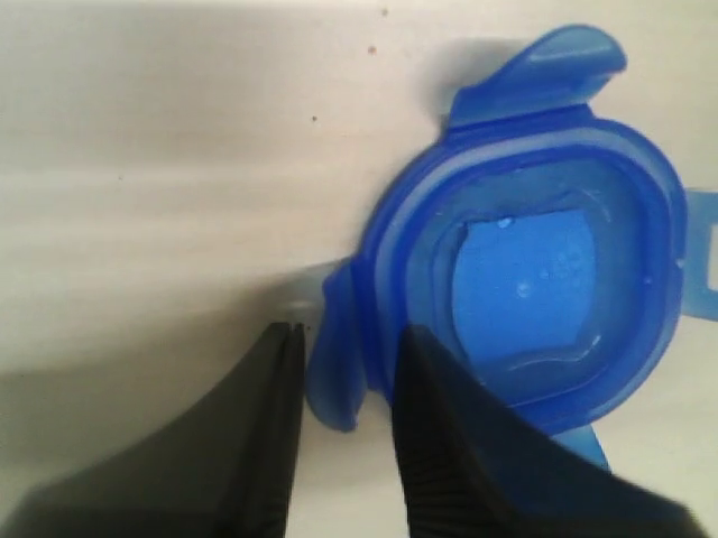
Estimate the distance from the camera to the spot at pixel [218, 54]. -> About 10.9cm
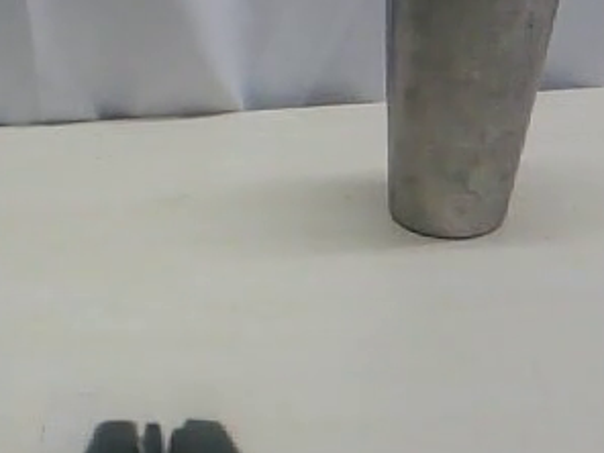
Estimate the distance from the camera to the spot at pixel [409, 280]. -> About 51.0cm
